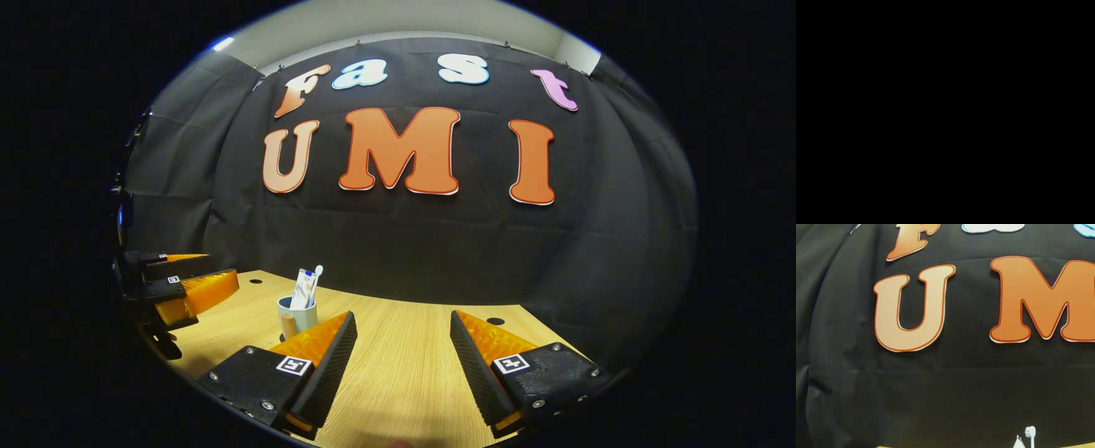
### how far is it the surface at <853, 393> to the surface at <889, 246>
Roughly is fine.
about 26 inches

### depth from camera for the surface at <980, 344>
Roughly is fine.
about 23 inches

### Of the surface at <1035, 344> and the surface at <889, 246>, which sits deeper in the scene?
the surface at <889, 246>

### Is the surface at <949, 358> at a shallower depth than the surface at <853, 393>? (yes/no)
yes

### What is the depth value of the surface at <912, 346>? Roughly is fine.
about 25 inches

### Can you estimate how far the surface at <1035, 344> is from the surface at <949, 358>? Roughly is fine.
about 10 inches

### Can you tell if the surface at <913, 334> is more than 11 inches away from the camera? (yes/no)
yes

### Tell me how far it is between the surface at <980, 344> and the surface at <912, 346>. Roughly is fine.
about 9 inches

